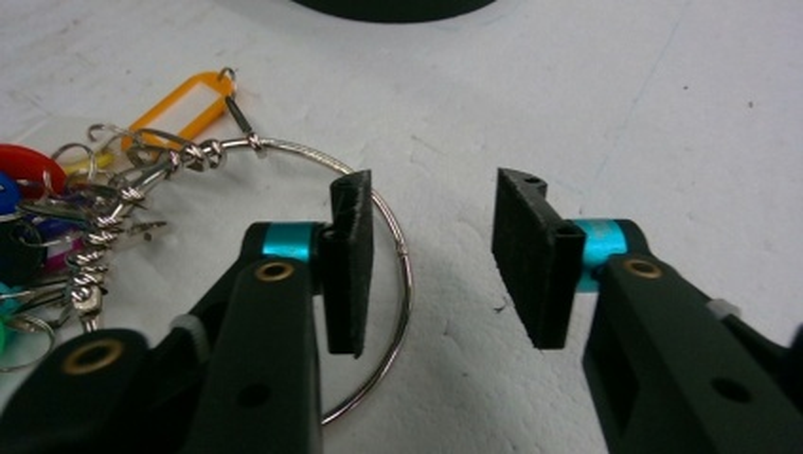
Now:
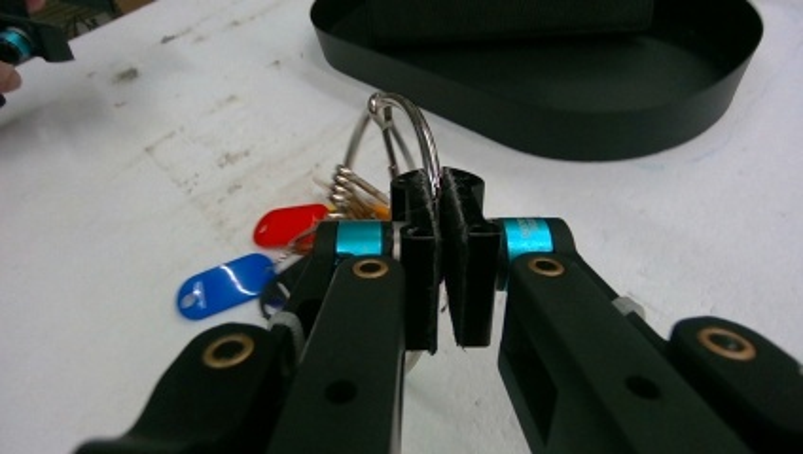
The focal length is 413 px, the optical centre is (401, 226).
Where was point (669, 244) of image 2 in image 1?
[454, 94]
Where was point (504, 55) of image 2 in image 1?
out of view
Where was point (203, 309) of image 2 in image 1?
out of view
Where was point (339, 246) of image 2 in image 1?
on the gripper
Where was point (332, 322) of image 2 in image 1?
on the gripper
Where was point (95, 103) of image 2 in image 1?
out of view
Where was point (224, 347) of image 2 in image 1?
on the gripper
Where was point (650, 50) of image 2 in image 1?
out of view
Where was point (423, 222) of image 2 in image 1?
on the gripper
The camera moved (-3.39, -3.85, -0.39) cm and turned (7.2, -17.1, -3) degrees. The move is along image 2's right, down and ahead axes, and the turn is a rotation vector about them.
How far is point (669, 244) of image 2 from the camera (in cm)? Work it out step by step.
In image 1: (454, 94)
Lens distortion: small
Corrected for the turn = (454, 94) rotated by (-7.2, 17.1, 3) degrees = (591, 147)
Shift in y = 147 - 244 = -97 px
Pixels from centre = 147 - 226 = -79 px
Depth = (focal length * move down - pixels from centre * move ahead) / shift = (413 * (-3.85) - (-79) * (-0.39)) / (-97) = (-1590.05 - 30.81) / (-97) = -1620.86 / (-97) = 16.7 cm
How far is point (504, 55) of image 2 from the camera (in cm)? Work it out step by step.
In image 1: out of view, so can't triangulate
Depth by eye ≈ 27.5 cm
